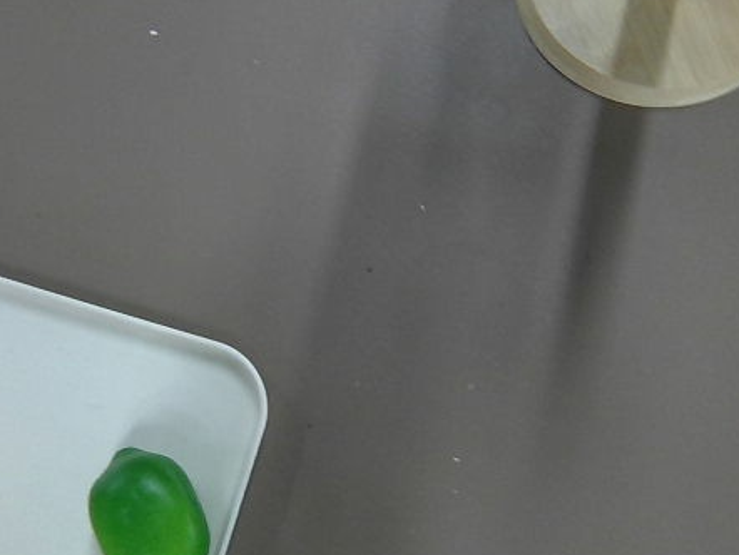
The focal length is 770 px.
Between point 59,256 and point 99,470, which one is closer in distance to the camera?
point 99,470

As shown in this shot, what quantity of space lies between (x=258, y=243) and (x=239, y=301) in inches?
1.30

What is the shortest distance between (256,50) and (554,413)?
0.25m

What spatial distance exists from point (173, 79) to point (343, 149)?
0.10 metres

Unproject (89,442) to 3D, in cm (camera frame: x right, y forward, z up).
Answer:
(-14.3, 38.5, -8.4)

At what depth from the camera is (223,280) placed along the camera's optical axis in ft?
1.33

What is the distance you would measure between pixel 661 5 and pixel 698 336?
0.18 m

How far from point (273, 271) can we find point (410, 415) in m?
0.10

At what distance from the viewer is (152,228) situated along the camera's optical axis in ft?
1.35

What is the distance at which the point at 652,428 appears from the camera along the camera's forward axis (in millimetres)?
384

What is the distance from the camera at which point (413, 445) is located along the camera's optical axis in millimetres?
384

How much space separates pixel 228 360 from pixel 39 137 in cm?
16.9

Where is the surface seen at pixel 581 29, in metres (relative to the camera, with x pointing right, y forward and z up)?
(0.111, 0.422, 0.131)

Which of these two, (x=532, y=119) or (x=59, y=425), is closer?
(x=59, y=425)

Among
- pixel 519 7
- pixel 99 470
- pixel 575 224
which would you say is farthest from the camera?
pixel 519 7

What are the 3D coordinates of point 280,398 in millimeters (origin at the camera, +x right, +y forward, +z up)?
(-46, 390, -62)

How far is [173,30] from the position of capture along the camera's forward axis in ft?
1.44

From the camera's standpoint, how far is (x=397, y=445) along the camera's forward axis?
38.4cm

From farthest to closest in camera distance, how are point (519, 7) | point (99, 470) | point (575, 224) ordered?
1. point (519, 7)
2. point (575, 224)
3. point (99, 470)

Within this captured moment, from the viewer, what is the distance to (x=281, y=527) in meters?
0.38

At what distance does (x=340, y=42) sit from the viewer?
0.43 meters

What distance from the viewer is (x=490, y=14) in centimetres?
43.6

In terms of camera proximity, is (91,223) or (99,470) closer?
(99,470)
